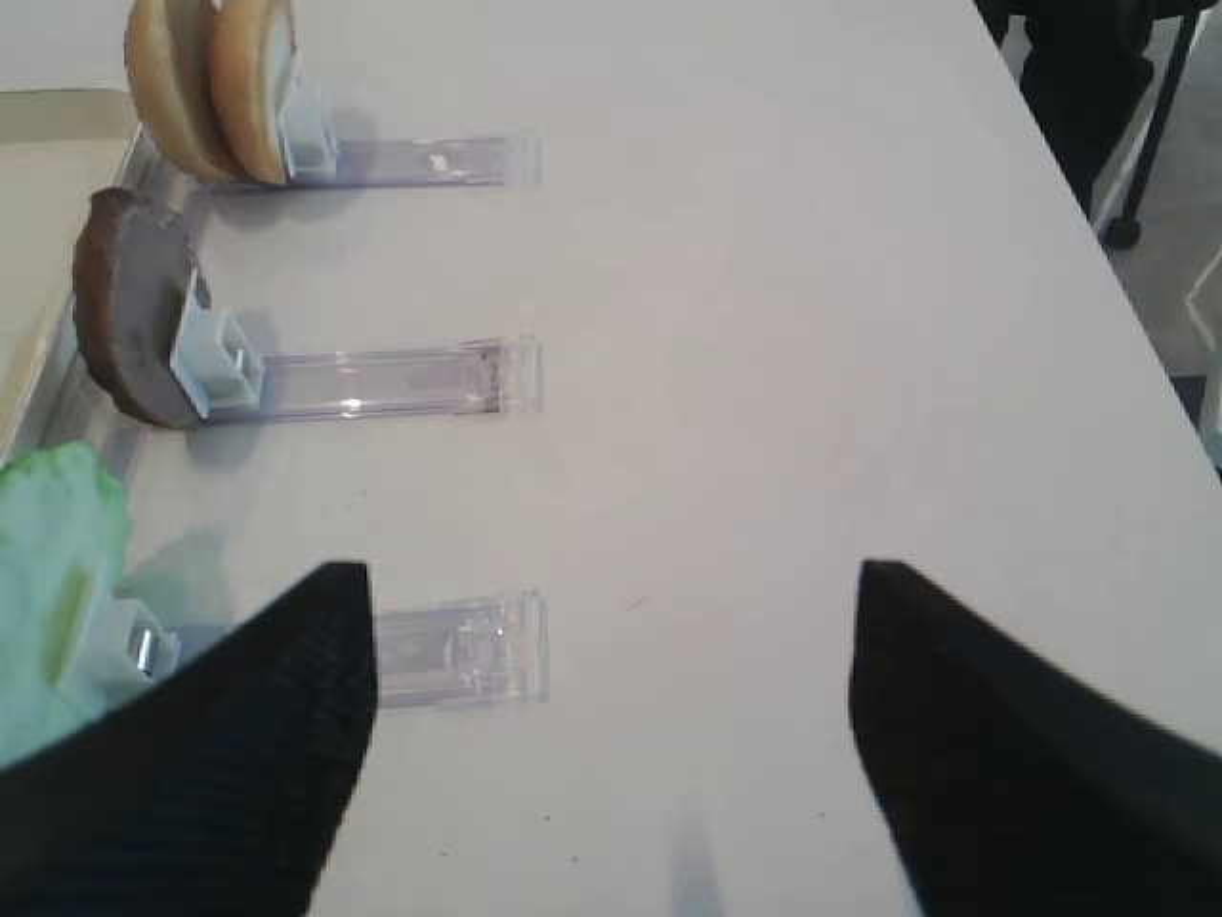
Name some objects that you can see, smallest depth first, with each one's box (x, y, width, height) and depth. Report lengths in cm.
- green toy lettuce: [0, 443, 132, 323], 29.2 cm
- clear plastic rail: [374, 592, 176, 115], 33.0 cm
- toy burger bun: [73, 187, 127, 243], 33.5 cm
- toy burger bun: [124, 0, 118, 181], 39.6 cm
- toy burger bun: [210, 0, 86, 185], 40.8 cm
- clear plastic rail: [288, 134, 250, 55], 49.5 cm
- beige tray: [0, 90, 137, 374], 49.6 cm

